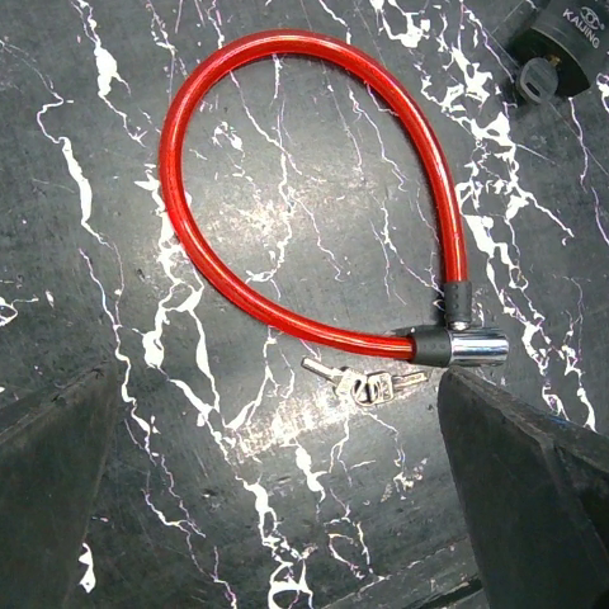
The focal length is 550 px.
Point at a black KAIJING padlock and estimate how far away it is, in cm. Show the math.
Pixel: (561, 47)
Edge pixels: (511, 51), (607, 51)
Size in the image = 607 - 511 = 96 px
Real size ~ 5.8 cm
Distance from the camera = focal length * real size / size in the image = 550 * 5.8 / 96 = 33.2 cm
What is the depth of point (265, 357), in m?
0.327
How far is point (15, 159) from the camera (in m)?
0.302
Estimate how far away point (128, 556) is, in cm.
31.0
